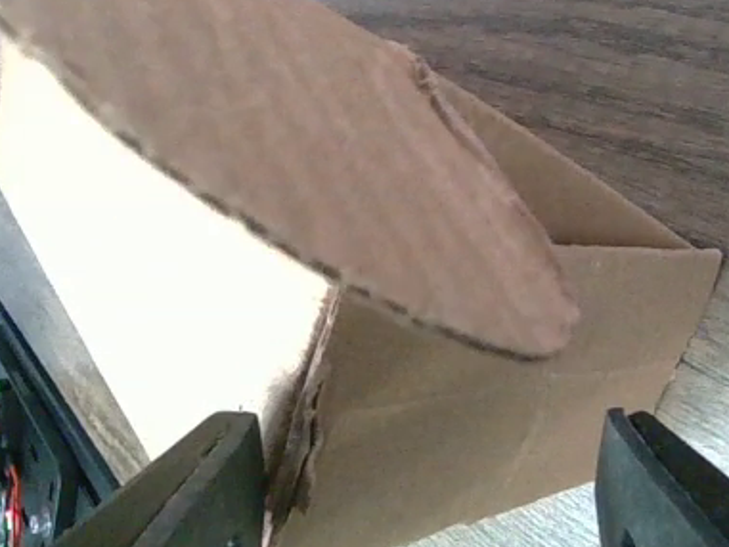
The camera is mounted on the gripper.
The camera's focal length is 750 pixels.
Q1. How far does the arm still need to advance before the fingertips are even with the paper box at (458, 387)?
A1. 11mm

